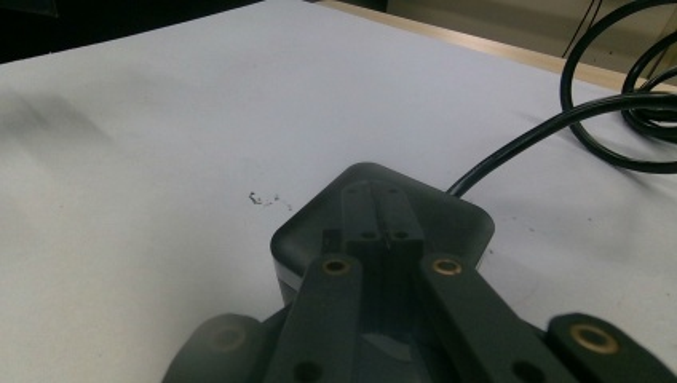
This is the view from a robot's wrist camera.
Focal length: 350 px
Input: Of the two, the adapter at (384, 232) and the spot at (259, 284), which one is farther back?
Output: spot at (259, 284)
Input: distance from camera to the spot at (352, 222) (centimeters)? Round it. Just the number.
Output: 9
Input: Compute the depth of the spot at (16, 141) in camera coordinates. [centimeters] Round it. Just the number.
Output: 26
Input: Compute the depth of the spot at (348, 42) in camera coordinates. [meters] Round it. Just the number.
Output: 0.39
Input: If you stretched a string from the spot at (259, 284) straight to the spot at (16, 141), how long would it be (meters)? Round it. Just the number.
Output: 0.24
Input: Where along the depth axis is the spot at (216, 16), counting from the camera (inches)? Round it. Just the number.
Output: 19
